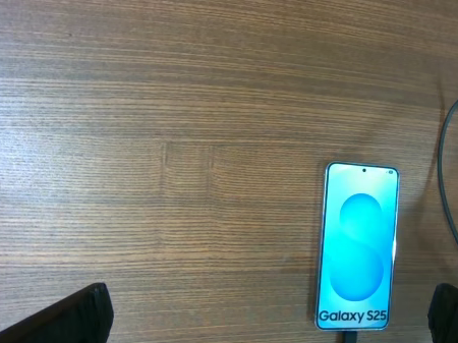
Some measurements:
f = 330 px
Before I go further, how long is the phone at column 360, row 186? about 144 millimeters
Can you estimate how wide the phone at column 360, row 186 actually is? about 71 millimeters
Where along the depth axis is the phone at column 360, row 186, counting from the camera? about 291 millimeters
